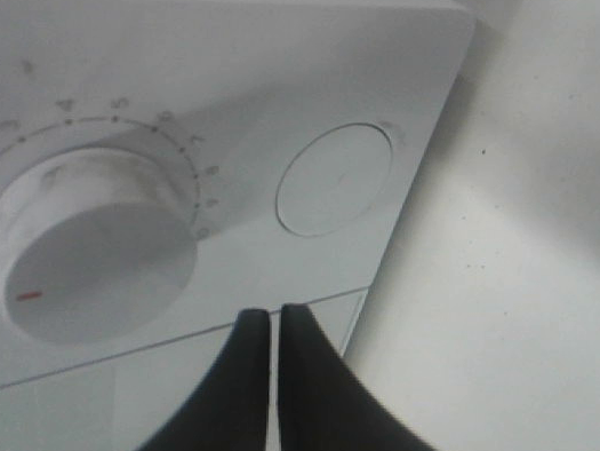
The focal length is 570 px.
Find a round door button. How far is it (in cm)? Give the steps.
Location: (335, 179)
Endpoints: (280, 222), (387, 138)
Span in pixels = sqrt((387 - 280)**2 + (222 - 138)**2) = 136 px
True span ~ 3.5 cm
Depth = focal length * true span / span in pixels = 570 * 3.5 / 136 = 14.7 cm
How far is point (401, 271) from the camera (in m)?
0.194
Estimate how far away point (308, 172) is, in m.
0.139
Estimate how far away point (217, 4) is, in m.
0.105
